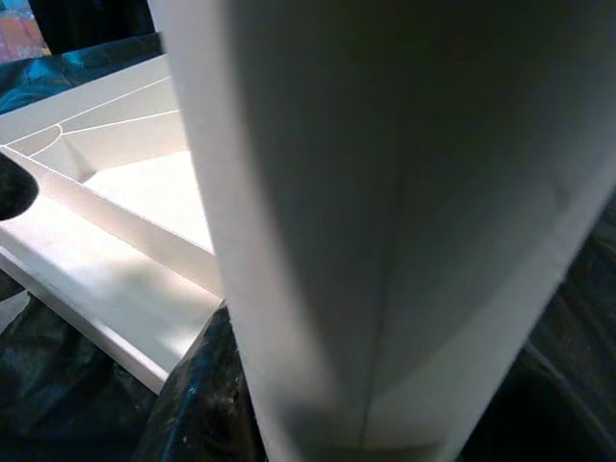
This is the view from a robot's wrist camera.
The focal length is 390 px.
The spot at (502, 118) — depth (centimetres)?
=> 4.3 centimetres
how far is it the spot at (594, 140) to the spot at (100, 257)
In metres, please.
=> 0.208 metres
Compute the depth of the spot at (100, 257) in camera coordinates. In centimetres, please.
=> 19.9 centimetres
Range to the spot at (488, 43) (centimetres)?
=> 3.7 centimetres
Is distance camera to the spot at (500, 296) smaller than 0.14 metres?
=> yep
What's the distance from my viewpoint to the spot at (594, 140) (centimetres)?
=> 6.2 centimetres
